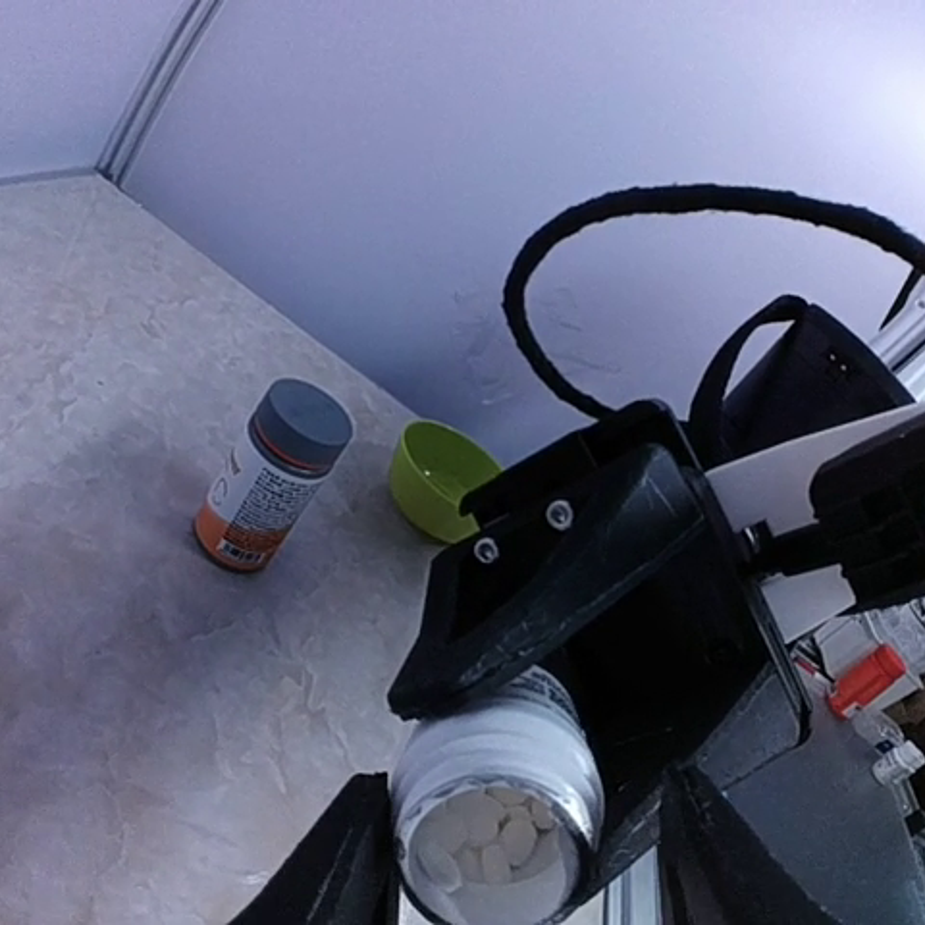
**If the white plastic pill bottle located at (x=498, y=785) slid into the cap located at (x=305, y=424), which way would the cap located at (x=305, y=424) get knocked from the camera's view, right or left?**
left

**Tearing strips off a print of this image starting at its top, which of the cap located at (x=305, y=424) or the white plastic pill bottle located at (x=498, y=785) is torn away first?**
the cap

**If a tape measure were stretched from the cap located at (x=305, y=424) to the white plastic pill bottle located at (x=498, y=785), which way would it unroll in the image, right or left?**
right

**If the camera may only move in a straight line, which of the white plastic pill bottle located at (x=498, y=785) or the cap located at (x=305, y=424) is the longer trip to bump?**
the cap

